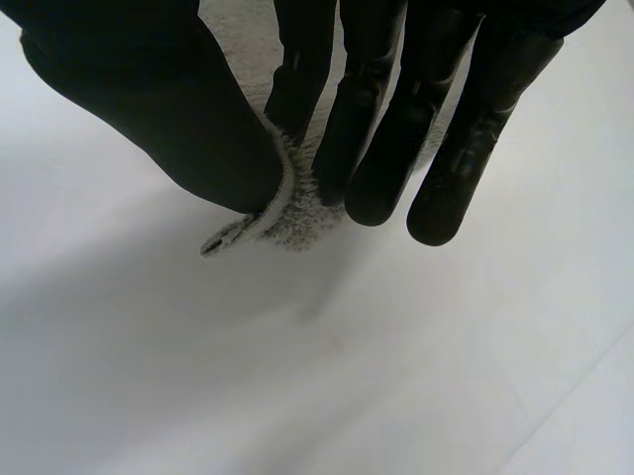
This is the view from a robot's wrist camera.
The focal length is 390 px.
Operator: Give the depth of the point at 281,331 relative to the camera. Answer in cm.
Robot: 21.5
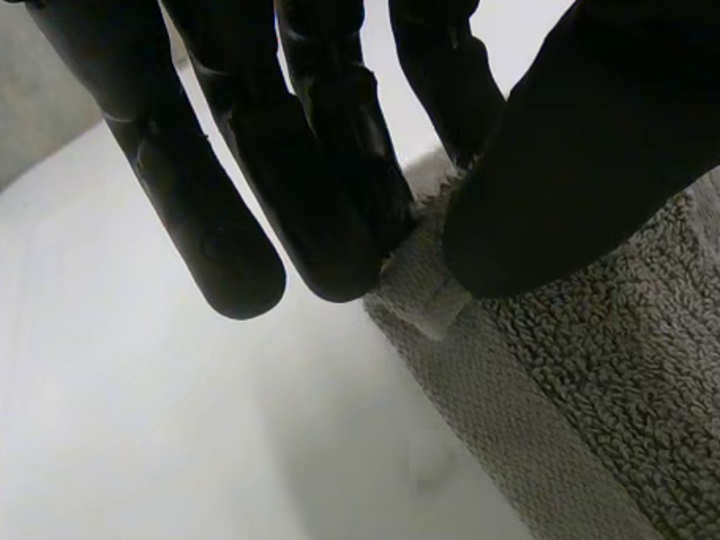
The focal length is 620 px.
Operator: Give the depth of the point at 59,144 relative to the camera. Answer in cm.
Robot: 65.2
